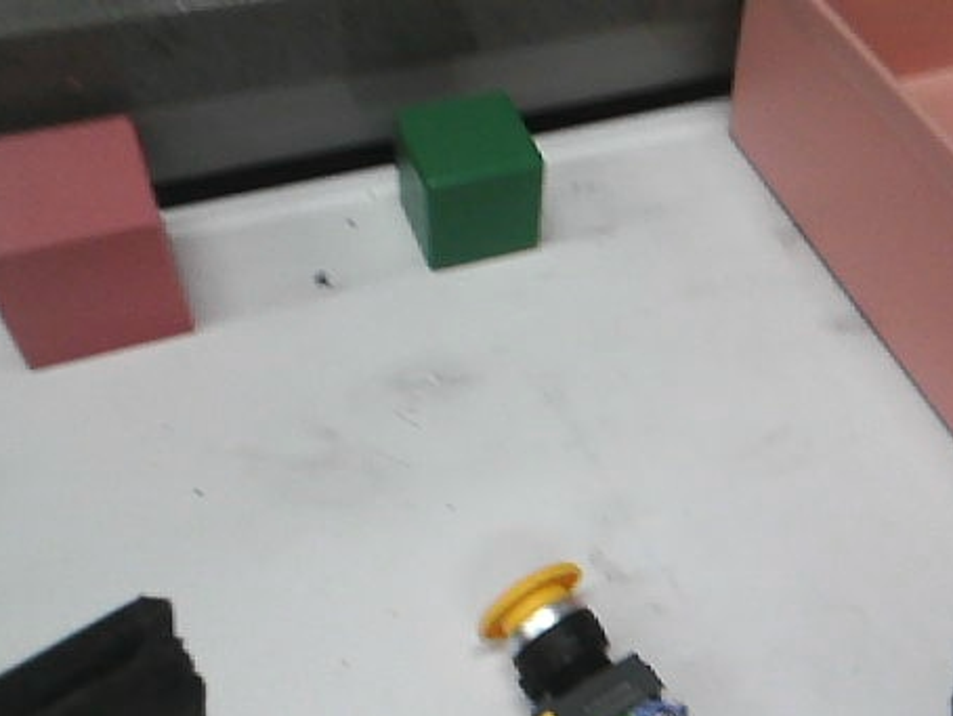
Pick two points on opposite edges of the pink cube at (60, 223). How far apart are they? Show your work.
True size ≈ 8.0 cm
Endpoints: (33, 131), (99, 352)
Apparent size = √((99 - 33)² + (352 - 131)²) = 231 px
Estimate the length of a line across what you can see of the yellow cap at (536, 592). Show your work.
True size ≈ 3.7 cm
Endpoints: (478, 631), (578, 565)
Apparent size = √((578 - 478)² + (631 - 565)²) = 120 px
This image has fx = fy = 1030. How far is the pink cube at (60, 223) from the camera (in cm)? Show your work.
Distance from the camera = focal length × true size / apparent size = 1030 × 8.0 / 231 = 35.7 cm
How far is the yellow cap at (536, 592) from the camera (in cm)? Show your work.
Distance from the camera = focal length × true size / apparent size = 1030 × 3.7 / 120 = 31.8 cm
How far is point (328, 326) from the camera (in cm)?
40.6
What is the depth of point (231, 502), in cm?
35.9
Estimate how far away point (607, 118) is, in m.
0.489
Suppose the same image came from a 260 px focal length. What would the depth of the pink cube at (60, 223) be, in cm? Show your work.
Distance from the camera = focal length × true size / apparent size = 260 × 8.0 / 231 = 9.0 cm
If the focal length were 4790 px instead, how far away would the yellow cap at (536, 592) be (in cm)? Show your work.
Distance from the camera = focal length × true size / apparent size = 4790 × 3.7 / 120 = 147.7 cm
